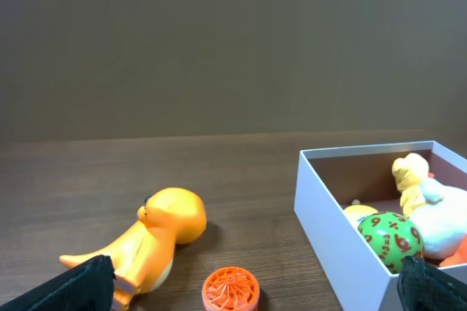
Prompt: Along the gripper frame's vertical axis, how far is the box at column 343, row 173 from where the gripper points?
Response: 10.8 centimetres down.

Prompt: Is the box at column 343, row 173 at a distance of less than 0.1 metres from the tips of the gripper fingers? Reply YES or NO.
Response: NO.

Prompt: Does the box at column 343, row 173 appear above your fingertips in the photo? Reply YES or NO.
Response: YES.

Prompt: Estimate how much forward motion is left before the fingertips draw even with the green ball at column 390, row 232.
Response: About 15.4 centimetres.

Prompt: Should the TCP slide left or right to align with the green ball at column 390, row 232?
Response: Right.

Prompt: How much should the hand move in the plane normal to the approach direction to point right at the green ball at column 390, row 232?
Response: 12.6 centimetres to the right / 10.9 centimetres down.

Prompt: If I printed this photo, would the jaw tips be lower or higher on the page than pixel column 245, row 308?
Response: Higher.

